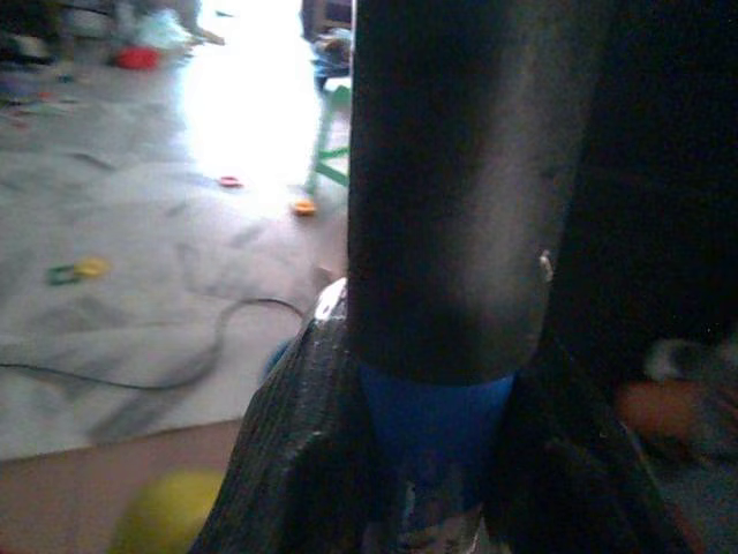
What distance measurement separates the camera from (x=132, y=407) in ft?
3.06

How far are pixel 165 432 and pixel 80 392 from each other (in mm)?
203

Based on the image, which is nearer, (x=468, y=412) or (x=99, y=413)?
(x=468, y=412)

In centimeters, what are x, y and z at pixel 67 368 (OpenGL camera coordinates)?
(-63.4, -20.6, -98.0)

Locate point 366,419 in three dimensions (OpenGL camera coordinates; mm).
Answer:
(0, -20, -62)

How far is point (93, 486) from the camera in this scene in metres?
0.83

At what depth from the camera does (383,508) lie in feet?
0.23

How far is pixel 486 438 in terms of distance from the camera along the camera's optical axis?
2.49 inches

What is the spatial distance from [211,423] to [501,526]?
0.96m

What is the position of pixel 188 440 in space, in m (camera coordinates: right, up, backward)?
(-0.349, -0.328, -0.901)

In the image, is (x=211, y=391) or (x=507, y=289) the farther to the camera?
(x=211, y=391)

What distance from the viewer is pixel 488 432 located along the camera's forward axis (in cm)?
6.3

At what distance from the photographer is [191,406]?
0.95 metres

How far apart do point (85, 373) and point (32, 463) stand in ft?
0.62

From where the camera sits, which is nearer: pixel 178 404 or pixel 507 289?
pixel 507 289

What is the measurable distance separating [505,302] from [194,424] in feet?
3.24

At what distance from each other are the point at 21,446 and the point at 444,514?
1064 millimetres

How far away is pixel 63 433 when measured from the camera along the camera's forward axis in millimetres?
881

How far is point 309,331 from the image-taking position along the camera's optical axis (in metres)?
0.07

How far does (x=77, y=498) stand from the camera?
820mm

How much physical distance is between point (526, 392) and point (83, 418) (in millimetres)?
1056
